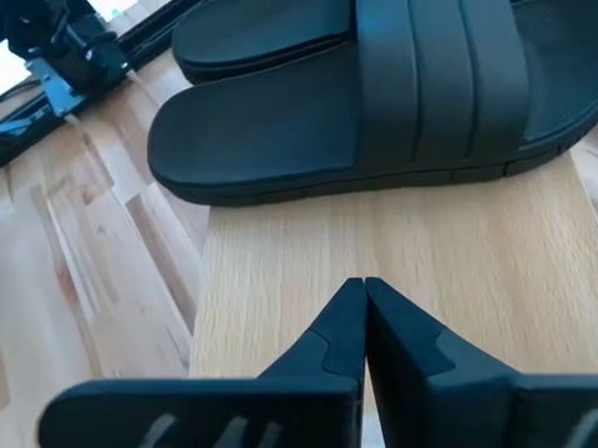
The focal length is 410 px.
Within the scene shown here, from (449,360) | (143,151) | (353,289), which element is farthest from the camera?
(143,151)

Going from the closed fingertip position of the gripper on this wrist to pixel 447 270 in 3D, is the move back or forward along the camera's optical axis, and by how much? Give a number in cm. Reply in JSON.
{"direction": "forward", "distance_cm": 7.9}

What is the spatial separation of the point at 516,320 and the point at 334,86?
0.151 meters

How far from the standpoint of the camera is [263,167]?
0.704 ft

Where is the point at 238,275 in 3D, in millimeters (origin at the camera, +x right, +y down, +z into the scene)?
(-33, 29, 229)

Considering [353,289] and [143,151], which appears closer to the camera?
[353,289]

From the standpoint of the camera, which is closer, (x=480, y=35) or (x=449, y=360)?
(x=449, y=360)

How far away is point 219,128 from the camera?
0.237 m

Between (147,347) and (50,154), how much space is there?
367 mm

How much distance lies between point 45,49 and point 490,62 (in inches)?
23.39

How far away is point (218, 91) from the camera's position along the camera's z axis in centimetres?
25.3

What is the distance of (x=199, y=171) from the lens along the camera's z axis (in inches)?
8.87

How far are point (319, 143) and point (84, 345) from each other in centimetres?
34.1

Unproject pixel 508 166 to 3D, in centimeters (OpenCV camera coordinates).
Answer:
(10.2, -2.8, 18.8)

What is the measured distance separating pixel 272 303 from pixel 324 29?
16.6cm

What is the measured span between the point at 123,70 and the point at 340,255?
548 mm

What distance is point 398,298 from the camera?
89 millimetres

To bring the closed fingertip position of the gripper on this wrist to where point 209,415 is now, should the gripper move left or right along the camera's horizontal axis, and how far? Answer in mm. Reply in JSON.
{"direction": "left", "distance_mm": 27}

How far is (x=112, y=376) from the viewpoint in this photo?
38.5 cm

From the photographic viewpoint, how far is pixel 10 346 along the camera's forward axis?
44.3 centimetres

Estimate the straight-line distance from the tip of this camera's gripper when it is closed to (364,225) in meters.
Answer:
0.111

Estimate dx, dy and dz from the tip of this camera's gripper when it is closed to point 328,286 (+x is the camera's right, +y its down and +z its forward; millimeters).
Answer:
(-3, 14, 103)

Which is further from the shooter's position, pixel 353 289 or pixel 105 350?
pixel 105 350

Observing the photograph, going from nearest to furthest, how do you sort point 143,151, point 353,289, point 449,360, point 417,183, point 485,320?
point 449,360
point 353,289
point 485,320
point 417,183
point 143,151

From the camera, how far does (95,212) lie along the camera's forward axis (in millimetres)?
503

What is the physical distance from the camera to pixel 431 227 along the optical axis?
19.9cm

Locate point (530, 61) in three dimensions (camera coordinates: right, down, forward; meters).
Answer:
(0.114, -0.080, 0.191)
